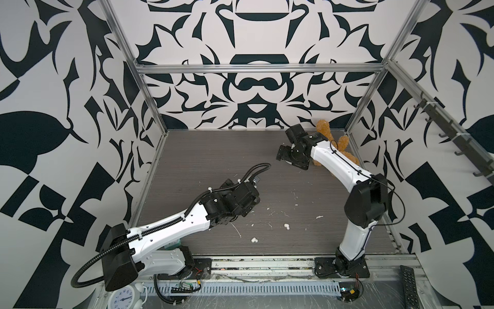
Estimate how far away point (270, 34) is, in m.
0.85
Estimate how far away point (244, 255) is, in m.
0.80
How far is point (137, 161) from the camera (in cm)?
99.9
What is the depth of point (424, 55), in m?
0.76
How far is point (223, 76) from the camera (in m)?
1.01
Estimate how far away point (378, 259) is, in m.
0.80
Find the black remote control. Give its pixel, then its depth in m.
(411, 301), 0.686 m
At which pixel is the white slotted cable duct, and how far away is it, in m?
(205, 288), 0.719 m
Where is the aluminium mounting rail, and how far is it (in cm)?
(240, 267), 76.7 cm
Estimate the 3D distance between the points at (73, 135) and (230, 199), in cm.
54.7
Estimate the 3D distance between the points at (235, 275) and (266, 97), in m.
0.88
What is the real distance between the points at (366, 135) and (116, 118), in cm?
127.5
